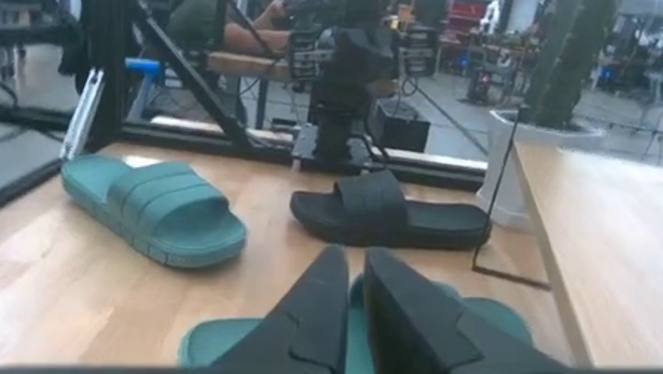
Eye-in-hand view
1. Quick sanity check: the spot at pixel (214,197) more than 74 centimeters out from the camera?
no
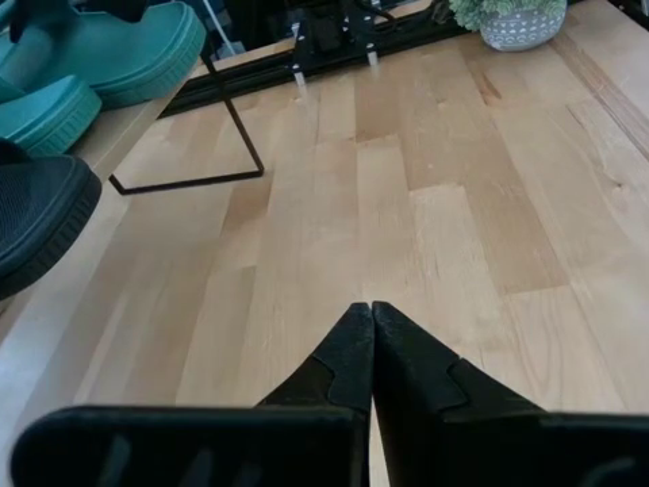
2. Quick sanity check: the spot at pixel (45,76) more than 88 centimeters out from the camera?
no
